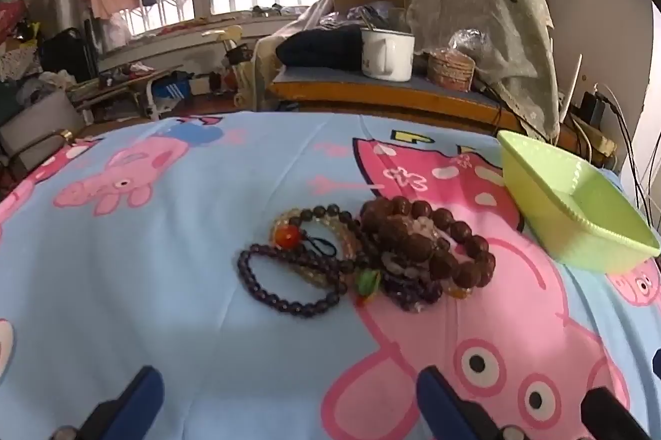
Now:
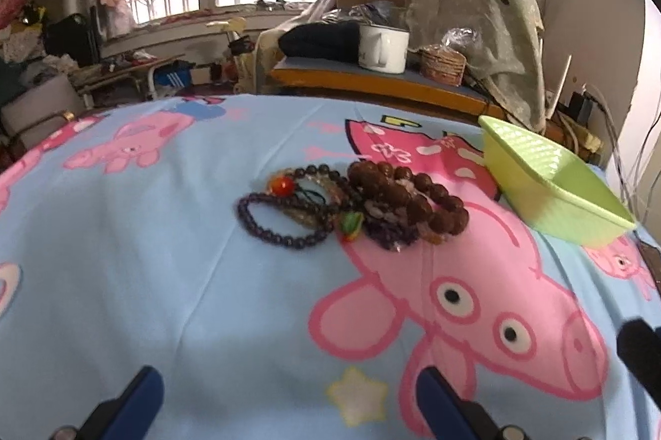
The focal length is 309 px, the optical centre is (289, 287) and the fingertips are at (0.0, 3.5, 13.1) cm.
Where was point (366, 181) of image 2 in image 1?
[383, 231]
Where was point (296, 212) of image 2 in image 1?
[304, 269]
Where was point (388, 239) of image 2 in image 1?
[408, 299]
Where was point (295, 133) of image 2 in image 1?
[300, 158]
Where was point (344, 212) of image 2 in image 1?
[359, 269]
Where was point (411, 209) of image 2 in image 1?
[435, 264]
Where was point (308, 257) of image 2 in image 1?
[319, 326]
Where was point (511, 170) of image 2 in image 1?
[535, 197]
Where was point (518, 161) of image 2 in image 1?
[541, 186]
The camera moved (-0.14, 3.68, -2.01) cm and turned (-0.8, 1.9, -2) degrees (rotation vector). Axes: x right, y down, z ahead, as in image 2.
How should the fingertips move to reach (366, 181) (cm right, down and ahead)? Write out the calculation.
Same point in image 1: (383, 231)
Lens distortion: too large to triangulate
Depth ≈ 18.9 cm
Right of the camera ≈ 5.0 cm
Down from the camera ≈ -7.0 cm
Offset = (right, down, depth) − fingertips = (5.0, -7.0, 18.9) − (0.0, 3.5, 13.1) = (5.0, -10.5, 5.8) cm
Between the fingers? no
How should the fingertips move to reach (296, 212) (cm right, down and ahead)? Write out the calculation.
Same point in image 1: (304, 269)
Lens distortion: small
Corrected for the turn = (304, 269) rotated by (0.8, -1.9, 2) degrees = (294, 265)
Parallax in y = 265 − 212 = 53 px
Pixels from centre = 265 − 287 = -22 px
Depth = (focal length × move down − pixels from centre × move ahead) / parallax = (309 × 3.68 − (-22) × (-2.01)) / 53 = (1137.12 − 44.22) / 53 = 1092.9 / 53 = 20.6 cm
Right of the camera ≈ 0.5 cm
Down from the camera ≈ -5.2 cm
Offset = (right, down, depth) − fingertips = (0.5, -5.2, 20.6) − (0.0, 3.5, 13.1) = (0.5, -8.7, 7.5) cm
Between the fingers? no
